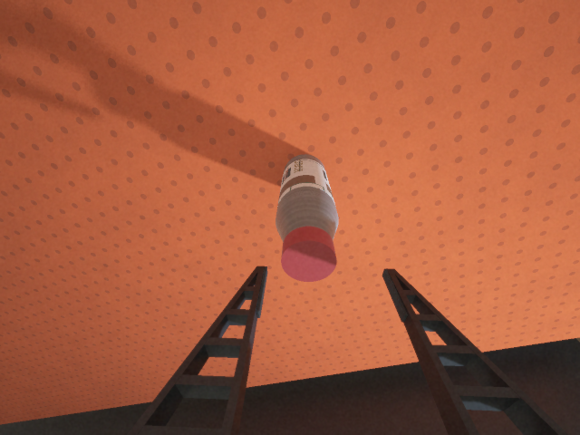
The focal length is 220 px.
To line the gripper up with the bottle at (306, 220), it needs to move 11 mm to the left.
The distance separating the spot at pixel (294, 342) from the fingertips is 325 mm.
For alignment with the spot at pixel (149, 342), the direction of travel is left.
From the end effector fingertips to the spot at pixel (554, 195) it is 277 mm.
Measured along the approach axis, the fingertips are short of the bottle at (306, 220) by 13 mm.
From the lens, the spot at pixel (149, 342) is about 412 mm away.
